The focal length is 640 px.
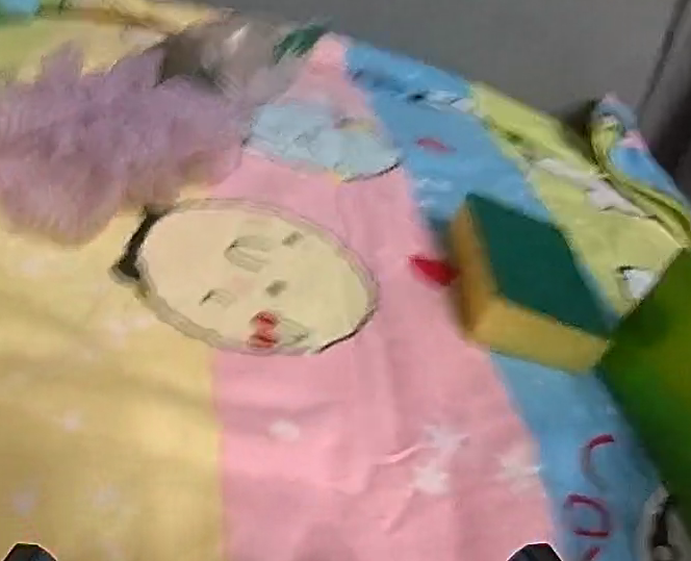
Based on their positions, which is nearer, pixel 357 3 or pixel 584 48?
pixel 357 3

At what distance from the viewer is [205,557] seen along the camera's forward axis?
0.15m

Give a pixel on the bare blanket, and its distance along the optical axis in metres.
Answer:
(343, 447), 0.204 metres

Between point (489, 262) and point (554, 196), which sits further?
point (554, 196)

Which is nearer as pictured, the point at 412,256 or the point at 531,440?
the point at 531,440

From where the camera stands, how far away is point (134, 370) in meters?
0.20

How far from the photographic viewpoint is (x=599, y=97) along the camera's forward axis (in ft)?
2.17

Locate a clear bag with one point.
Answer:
(228, 49)

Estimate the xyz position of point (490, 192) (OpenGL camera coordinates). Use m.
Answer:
(0.098, 0.061, -0.424)

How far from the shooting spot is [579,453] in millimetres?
245

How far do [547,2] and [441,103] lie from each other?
0.20m

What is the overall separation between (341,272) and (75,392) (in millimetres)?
134

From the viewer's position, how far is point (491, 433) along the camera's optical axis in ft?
0.77

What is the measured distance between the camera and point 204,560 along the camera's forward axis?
0.15 metres

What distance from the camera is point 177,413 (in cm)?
18.9

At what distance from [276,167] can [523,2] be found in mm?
406

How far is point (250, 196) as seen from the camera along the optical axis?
11.97 inches

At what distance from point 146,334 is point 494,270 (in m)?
0.15

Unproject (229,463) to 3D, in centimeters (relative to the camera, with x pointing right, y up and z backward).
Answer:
(-3.4, -5.4, -18.2)
